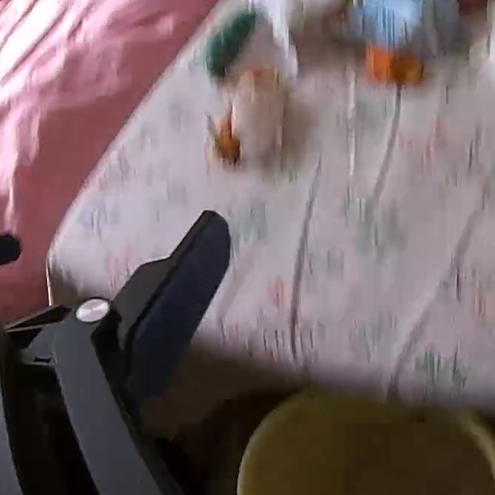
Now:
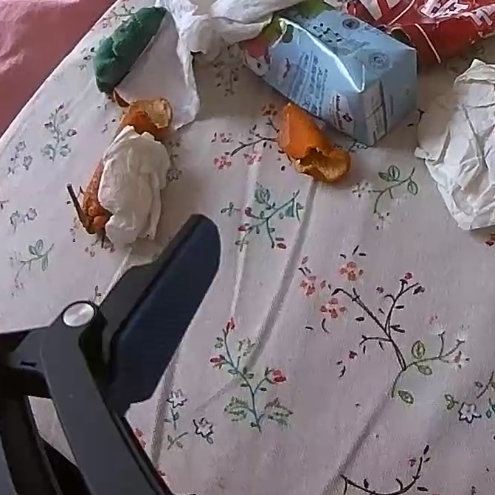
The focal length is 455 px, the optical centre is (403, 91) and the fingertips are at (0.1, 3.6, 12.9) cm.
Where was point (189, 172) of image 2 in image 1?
[300, 106]
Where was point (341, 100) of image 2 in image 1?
[408, 29]
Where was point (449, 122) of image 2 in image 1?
[488, 31]
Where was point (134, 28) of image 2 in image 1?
[236, 25]
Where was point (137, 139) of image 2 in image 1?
[258, 84]
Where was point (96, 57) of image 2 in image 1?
[205, 49]
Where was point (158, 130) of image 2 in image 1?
[272, 81]
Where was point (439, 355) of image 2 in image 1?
out of view
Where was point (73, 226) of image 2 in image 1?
[206, 166]
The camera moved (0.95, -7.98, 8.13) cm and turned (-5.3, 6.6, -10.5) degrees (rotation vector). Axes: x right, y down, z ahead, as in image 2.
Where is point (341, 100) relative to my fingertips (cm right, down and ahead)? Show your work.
Match in image 1: (408, 29)
Lens distortion: small
Corrected for the turn = (408, 29) rotated by (5.3, -6.6, 10.5) degrees = (371, -18)
Disparity in y = -18 - 100 = -118 px
Pixels from centre = -18 - 91 = -109 px
Depth = (focal length · move down - pixels from centre · move ahead) / disparity = (455 · (-7.98) - (-109) · 8.13) / (-118) = (-3630.9 - (-886.17)) / (-118) = -2744.73 / (-118) = 23.3 cm
Right of the camera = (x - centre x) · depth / focal length = (341 - 403) · 23.3 / 455 = -3.2 cm
Down from the camera = (y - centre y) · depth / focal length = (100 - 91) · 23.3 / 455 = 0.5 cm
Offset = (right, down, depth) - fingertips = (-3.2, 0.5, 23.3) - (0.1, 3.6, 12.9) = (-3.3, -3.1, 10.4) cm
Between the fingers? no
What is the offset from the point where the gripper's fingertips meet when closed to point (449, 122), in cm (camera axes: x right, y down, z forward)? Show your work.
Match in image 1: (488, 31)
Lens distortion: small
Corrected for the turn = (488, 31) rotated by (5.3, -6.6, 10.5) degrees = (449, 1)
Disparity in y = 1 - 122 = -121 px
Pixels from centre = 1 - 91 = -90 px
Depth = (focal length · move down - pixels from centre · move ahead) / disparity = (455 · (-7.98) - (-90) · 8.13) / (-121) = (-3630.9 - (-731.7)) / (-121) = -2899.2 / (-121) = 24.0 cm
Right of the camera = (x - centre x) · depth / focal length = (449 - 403) · 24.0 / 455 = 2.4 cm
Down from the camera = (y - centre y) · depth / focal length = (122 - 91) · 24.0 / 455 = 1.6 cm
Offset = (right, down, depth) - fingertips = (2.4, 1.6, 24.0) - (0.1, 3.6, 12.9) = (2.3, -2.0, 11.1) cm
Between the fingers? no
